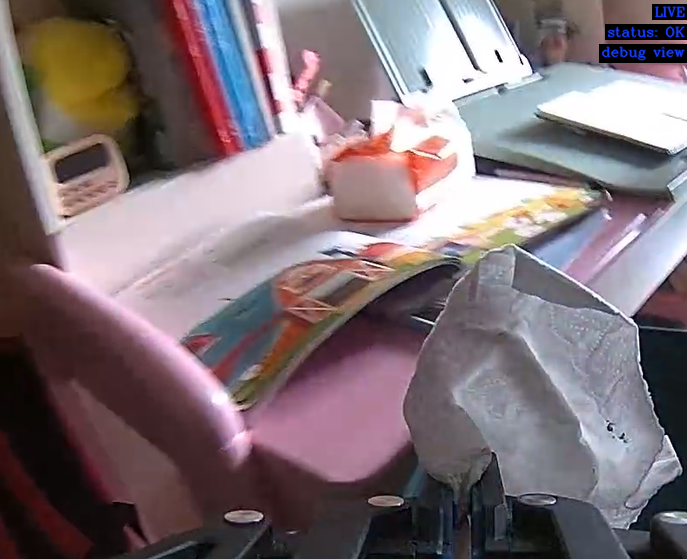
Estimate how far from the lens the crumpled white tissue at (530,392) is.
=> 5.3 inches
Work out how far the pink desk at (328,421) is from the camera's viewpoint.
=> 14.2 inches
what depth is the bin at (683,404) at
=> 14.4 inches
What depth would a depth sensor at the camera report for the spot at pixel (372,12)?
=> 33.3 inches
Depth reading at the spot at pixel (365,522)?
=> 3.7 inches
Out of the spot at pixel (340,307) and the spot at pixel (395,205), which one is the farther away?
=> The spot at pixel (395,205)
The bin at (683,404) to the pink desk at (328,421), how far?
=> 8.8 inches
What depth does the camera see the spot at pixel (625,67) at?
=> 46.1 inches
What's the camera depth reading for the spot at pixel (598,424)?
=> 5.3 inches
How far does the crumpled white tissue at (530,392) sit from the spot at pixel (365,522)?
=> 2.2 inches
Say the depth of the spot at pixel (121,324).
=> 15.4 inches
